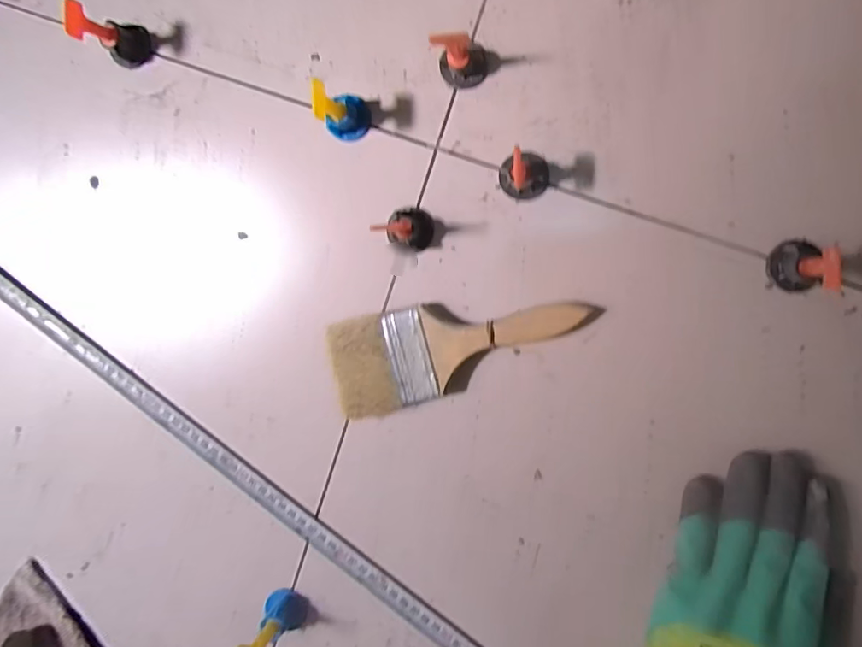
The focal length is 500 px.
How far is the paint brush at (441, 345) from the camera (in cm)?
35.2
